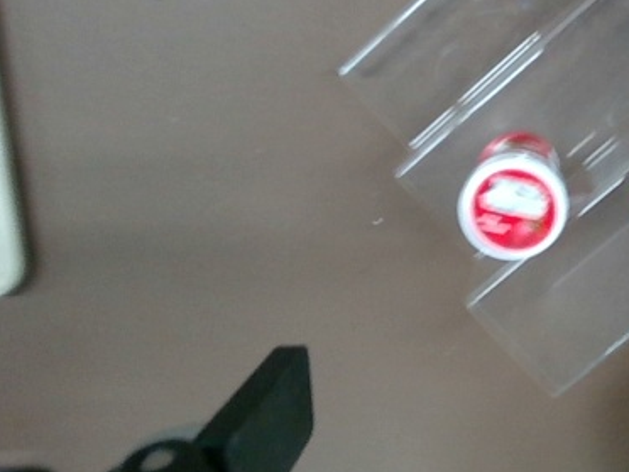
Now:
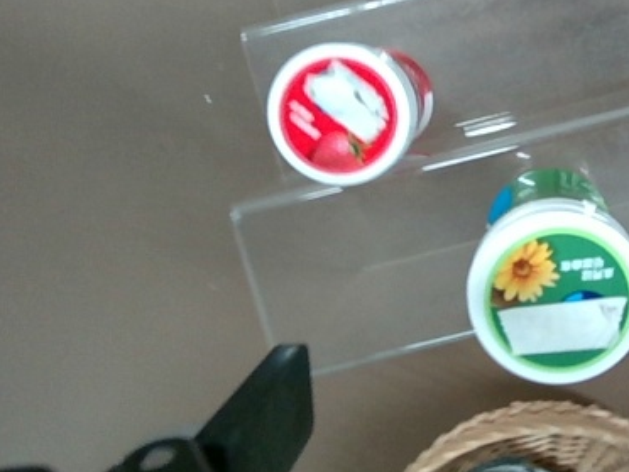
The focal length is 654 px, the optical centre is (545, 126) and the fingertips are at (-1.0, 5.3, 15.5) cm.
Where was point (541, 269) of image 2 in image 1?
out of view
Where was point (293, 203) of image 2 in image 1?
[506, 277]
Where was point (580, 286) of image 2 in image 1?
out of view
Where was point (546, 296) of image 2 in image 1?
out of view
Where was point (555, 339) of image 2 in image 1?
out of view
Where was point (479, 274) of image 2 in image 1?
out of view
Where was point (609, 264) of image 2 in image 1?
out of view
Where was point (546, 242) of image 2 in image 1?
out of view
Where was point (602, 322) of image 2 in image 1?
out of view
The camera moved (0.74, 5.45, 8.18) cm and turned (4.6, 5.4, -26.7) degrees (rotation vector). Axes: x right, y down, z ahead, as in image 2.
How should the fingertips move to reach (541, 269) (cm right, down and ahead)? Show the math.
In image 1: out of view, so can't triangulate
Depth ≈ 19.2 cm
Right of the camera = (x - centre x) * depth / focal length = (541 - 545) * 19.2 / 654 = -0.1 cm
Down from the camera = (y - centre y) * depth / focal length = (269 - 126) * 19.2 / 654 = 4.2 cm
Offset = (right, down, depth) - fingertips = (-0.1, 4.2, 19.2) - (-1.0, 5.3, 15.5) = (0.9, -1.1, 3.7) cm
Between the fingers? no
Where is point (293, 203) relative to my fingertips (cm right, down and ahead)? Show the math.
In image 1: (506, 277)
Lens distortion: small
With the camera's turn undone = (506, 277) rotated by (-4.6, -5.4, 26.7) degrees = (366, 285)
Shift in y = 285 - 203 = 82 px
Pixels from centre = 285 - 126 = 159 px
Depth = (focal length * move down - pixels from centre * move ahead) / shift = (654 * 5.45 - 159 * 8.18) / 82 = (3564.3 - 1300.62) / 82 = 2263.68 / 82 = 27.6 cm
Right of the camera = (x - centre x) * depth / focal length = (293 - 545) * 27.6 / 654 = -10.6 cm
Down from the camera = (y - centre y) * depth / focal length = (203 - 126) * 27.6 / 654 = 3.2 cm
Offset = (right, down, depth) - fingertips = (-10.6, 3.2, 27.6) - (-1.0, 5.3, 15.5) = (-9.6, -2.1, 12.1) cm
Between the fingers? no
